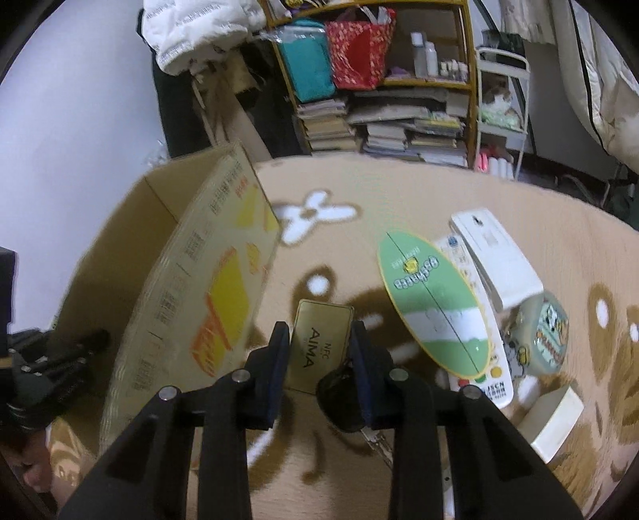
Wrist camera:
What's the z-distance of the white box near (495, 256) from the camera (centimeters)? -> 17 centimeters
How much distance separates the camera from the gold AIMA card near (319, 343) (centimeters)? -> 12 centimeters
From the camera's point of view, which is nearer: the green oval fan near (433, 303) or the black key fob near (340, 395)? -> the black key fob
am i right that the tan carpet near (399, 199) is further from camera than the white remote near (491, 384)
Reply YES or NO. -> YES
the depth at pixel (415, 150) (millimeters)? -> 855 millimeters
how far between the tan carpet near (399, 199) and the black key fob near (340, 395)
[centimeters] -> 22 centimeters
